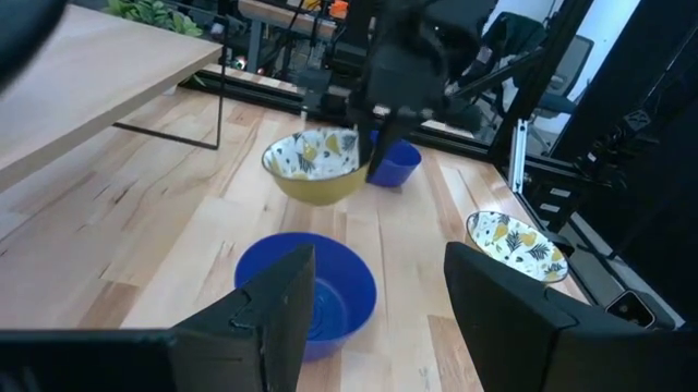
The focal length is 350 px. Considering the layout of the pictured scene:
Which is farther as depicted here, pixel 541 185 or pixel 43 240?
pixel 541 185

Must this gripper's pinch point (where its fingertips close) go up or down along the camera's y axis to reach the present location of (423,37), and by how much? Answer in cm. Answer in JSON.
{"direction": "up", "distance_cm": 13.9}

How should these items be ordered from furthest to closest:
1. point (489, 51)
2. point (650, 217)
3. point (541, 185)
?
point (489, 51)
point (650, 217)
point (541, 185)

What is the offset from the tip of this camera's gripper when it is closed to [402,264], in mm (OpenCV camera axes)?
(52, 58, 316)

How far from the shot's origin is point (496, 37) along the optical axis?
2.994 metres

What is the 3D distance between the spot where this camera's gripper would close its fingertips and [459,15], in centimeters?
21.6

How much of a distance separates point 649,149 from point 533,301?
91.6 centimetres

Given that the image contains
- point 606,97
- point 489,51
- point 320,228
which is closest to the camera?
point 320,228

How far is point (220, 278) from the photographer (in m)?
0.339

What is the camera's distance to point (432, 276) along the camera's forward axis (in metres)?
0.419

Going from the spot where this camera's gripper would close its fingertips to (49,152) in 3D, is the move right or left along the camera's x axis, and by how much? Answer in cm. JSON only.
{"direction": "left", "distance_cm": 18.3}

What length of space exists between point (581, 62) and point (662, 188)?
1.569 m

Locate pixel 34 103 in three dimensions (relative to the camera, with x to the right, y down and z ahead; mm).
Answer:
(-207, -63, 228)

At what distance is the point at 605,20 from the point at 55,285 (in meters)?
3.918

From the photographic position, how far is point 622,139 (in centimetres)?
75.8

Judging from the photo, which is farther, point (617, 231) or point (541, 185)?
point (617, 231)

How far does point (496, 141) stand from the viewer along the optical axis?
76.0 centimetres

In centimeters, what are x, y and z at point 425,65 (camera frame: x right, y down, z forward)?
(5.7, -10.4, 27.2)

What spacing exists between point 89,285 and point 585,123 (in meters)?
3.254

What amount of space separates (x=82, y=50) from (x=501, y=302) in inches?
15.91

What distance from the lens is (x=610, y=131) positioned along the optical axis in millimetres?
786

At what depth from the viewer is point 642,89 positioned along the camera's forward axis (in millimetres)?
2305

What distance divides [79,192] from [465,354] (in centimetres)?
44.2

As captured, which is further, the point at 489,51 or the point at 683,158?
the point at 489,51

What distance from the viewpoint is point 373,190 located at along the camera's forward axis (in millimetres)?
553

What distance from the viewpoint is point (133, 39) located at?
380 mm

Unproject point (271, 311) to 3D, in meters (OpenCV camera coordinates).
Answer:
(-0.015, 0.021, 0.064)
